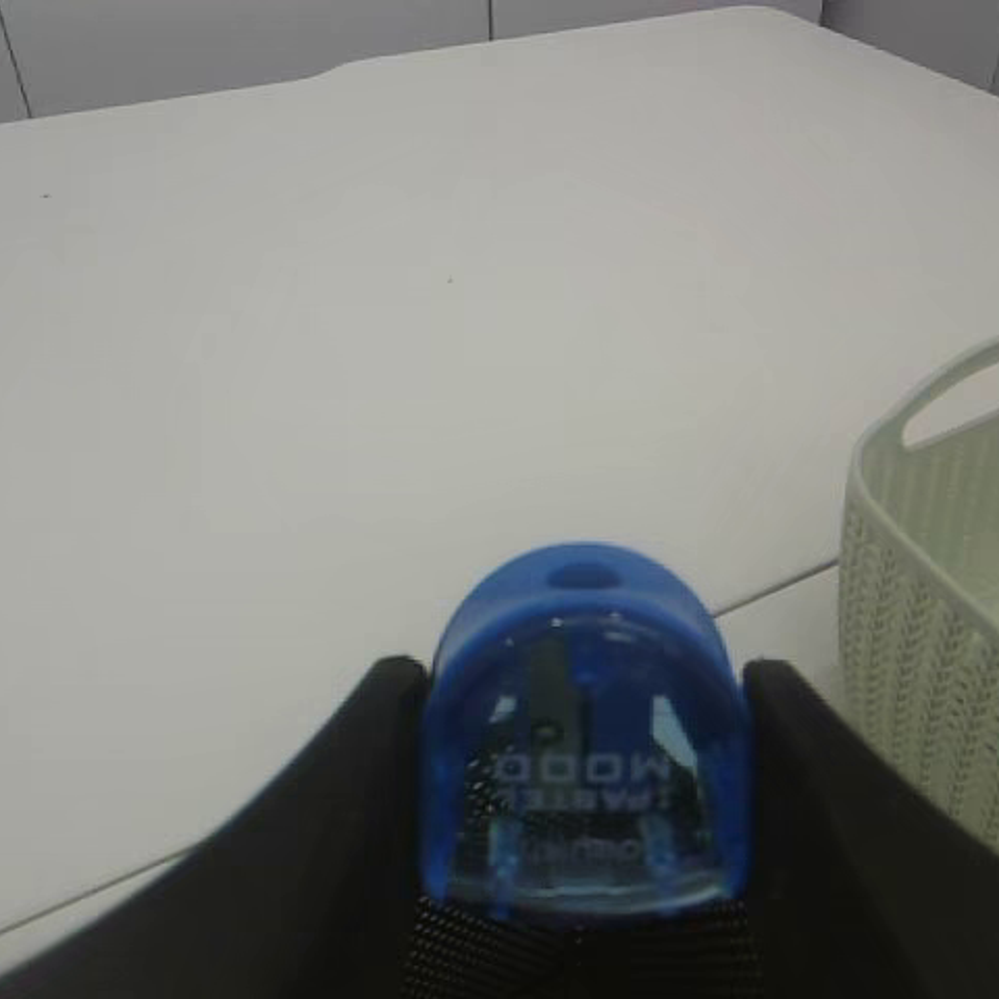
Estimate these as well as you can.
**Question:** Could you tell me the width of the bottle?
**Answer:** 34 mm

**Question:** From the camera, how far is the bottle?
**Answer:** 107 mm

